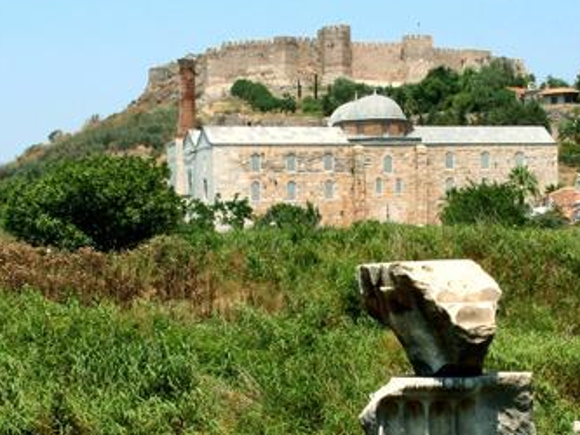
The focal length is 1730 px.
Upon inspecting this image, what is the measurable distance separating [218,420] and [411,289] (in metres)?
17.1

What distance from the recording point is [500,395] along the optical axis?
775cm

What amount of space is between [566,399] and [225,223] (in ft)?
148

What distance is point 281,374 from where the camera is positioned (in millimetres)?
25649

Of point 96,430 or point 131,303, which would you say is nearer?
point 96,430

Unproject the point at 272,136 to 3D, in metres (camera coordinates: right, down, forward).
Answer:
(-0.78, -3.65, 78.25)

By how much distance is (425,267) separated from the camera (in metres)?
7.86

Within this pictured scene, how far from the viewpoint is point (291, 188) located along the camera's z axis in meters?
78.0

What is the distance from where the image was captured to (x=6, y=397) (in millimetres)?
23831

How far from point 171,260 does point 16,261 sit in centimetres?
348

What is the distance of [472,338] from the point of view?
300 inches

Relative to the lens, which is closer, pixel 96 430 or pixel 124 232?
pixel 96 430

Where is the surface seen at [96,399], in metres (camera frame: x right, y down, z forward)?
(-2.75, 2.59, 24.59)

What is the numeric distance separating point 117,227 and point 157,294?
89.7 ft

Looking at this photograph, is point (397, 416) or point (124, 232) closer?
point (397, 416)

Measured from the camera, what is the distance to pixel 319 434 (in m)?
24.2

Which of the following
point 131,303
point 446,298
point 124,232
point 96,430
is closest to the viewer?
point 446,298

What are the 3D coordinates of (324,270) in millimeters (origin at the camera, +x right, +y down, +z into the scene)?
(772, 1178, 38255)

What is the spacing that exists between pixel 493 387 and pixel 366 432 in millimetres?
652

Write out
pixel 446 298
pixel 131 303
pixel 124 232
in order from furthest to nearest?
pixel 124 232
pixel 131 303
pixel 446 298

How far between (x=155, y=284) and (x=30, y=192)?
29281mm

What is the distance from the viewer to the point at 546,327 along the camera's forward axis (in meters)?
34.8

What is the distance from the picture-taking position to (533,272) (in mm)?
38345
